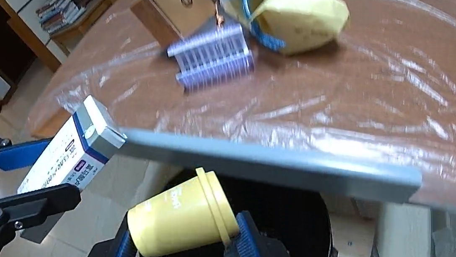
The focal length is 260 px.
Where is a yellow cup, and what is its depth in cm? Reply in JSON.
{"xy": [180, 224], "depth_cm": 10.2}
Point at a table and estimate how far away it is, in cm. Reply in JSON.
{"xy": [389, 77], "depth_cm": 15.4}
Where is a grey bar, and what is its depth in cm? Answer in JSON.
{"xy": [268, 158], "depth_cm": 14.9}
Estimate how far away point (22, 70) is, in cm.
271.3
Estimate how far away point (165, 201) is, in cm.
10.9
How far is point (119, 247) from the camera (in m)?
0.10
